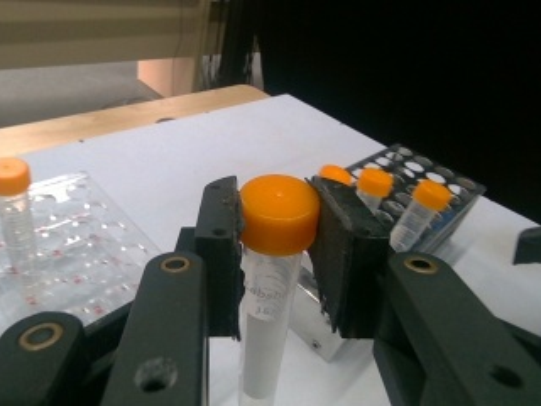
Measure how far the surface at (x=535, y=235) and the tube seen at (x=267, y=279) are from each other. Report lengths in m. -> 0.226 metres
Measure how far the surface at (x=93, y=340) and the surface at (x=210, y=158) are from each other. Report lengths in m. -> 0.405 metres
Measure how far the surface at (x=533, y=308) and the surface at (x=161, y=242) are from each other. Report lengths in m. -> 0.363 metres
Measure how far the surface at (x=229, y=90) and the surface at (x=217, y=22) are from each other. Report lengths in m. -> 1.280 metres
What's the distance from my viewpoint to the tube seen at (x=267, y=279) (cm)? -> 10.0 centimetres
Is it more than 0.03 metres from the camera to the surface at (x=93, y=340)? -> Yes
